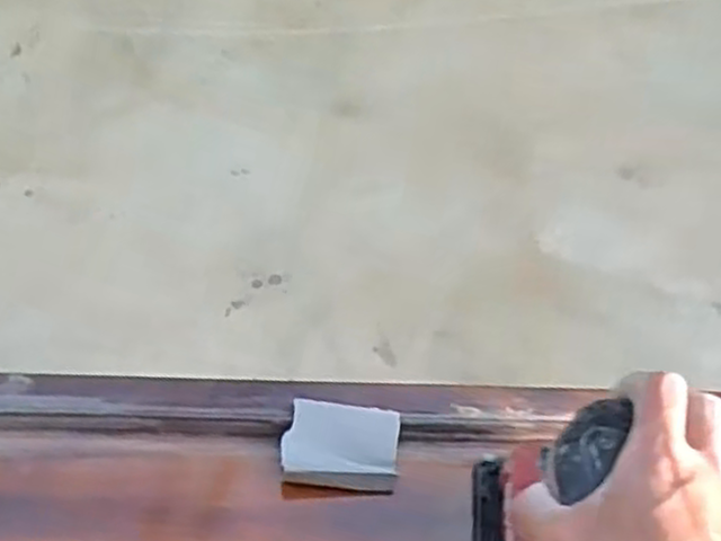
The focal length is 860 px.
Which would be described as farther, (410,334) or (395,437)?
(410,334)

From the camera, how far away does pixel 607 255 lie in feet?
5.505

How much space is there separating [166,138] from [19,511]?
1.372 m

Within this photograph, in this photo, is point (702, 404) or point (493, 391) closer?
point (702, 404)

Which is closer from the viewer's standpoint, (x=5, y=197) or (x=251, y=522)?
(x=251, y=522)

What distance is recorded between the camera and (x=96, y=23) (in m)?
1.895

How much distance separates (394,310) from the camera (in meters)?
1.580

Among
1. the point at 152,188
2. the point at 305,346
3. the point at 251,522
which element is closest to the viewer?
the point at 251,522

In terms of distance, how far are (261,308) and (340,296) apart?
0.148 m

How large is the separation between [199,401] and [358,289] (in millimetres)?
1082

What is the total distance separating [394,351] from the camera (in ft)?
4.989

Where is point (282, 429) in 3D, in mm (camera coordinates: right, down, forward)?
(-48, 98, 520)

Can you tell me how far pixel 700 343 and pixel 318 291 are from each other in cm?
68.3

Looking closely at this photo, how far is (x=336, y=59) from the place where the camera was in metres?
1.920

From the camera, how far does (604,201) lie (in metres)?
1.773

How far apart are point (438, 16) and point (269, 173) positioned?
0.564m

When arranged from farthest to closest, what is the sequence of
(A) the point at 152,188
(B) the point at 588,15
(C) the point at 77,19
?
(B) the point at 588,15
(C) the point at 77,19
(A) the point at 152,188

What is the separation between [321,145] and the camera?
1798 millimetres

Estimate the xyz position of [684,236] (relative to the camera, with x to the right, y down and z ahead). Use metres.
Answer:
(0.627, -0.064, 1.716)

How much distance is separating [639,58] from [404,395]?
5.515 ft

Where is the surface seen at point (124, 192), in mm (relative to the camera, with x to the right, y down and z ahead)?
(-466, -153, 1691)

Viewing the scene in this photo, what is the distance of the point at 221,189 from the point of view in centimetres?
171.9

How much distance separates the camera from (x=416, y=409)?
53.2cm
